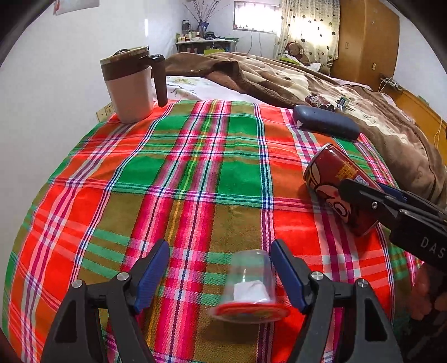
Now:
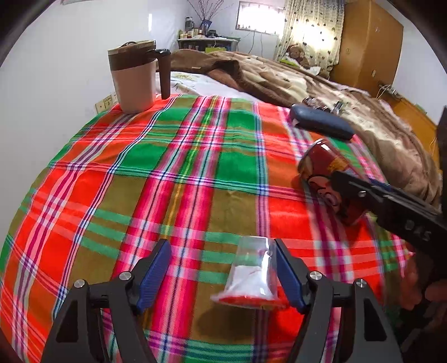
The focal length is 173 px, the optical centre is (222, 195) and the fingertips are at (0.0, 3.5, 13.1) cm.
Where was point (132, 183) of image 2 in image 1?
[130, 201]
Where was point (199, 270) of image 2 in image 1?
[201, 293]
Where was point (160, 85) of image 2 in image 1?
[156, 93]
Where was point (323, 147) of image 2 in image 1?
[330, 153]
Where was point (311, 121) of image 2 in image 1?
[316, 121]
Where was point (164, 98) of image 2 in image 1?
[161, 106]
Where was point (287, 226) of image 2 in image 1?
[293, 241]
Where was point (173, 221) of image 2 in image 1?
[172, 242]
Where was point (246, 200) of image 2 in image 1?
[249, 215]
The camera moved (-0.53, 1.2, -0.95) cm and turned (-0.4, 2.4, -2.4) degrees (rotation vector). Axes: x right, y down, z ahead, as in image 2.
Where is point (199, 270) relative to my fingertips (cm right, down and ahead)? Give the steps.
Match in image 1: (201, 293)
Lens distortion: too large to triangulate
Depth ≈ 11.1 cm
Right of the camera ≈ -1.5 cm
Down from the camera ≈ 5.2 cm
From the fingertips = (right, down, depth) − fingertips = (-1.5, 5.2, 11.1) − (0.0, 3.5, 13.1) = (-1.5, 1.7, -2.0) cm
Between the fingers? maybe
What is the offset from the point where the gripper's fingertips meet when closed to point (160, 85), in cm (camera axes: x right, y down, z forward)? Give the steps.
Match in image 1: (156, 93)
Lens distortion: too large to triangulate
Depth ≈ 22.6 cm
Right of the camera ≈ -10.0 cm
Down from the camera ≈ -18.0 cm
From the fingertips = (right, down, depth) − fingertips = (-10.0, -18.0, 22.6) − (0.0, 3.5, 13.1) = (-10.0, -21.5, 9.5) cm
Between the fingers? no
